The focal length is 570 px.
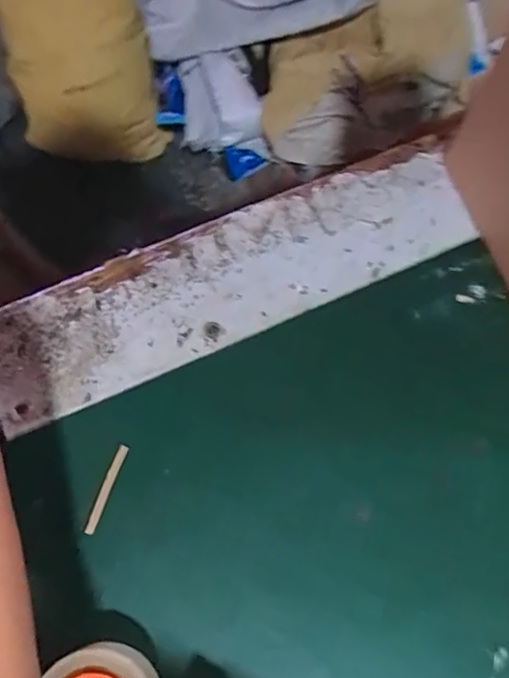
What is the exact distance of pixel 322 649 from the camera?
501mm

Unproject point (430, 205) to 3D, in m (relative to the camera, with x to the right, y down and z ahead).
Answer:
(0.200, -0.153, 0.657)

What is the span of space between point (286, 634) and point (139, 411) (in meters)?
0.239

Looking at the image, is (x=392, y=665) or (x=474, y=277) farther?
(x=474, y=277)

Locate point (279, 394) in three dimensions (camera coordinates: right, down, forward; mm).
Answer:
(24, 55, 572)

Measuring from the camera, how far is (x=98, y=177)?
5.228ft

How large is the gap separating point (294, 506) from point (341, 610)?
0.307 ft

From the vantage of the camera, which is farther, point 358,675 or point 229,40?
point 229,40

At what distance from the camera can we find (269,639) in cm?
50.2

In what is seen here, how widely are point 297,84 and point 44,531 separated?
1145mm

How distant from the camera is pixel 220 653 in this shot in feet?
1.622

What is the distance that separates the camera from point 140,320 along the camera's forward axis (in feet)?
1.959

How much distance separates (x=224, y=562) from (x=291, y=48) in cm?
115.5

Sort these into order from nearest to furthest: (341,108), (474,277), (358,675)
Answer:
1. (358,675)
2. (474,277)
3. (341,108)

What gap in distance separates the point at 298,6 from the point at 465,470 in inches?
41.72

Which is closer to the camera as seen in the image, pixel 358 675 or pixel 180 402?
pixel 358 675

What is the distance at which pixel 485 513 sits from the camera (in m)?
0.534

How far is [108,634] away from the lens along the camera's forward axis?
0.491 metres

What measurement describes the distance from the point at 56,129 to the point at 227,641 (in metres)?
1.493

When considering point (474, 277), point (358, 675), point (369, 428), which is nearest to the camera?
point (358, 675)

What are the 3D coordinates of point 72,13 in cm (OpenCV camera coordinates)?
(-46.5, -83.4, 139.7)

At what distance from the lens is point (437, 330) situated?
0.598 m

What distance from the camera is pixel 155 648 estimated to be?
0.490 meters
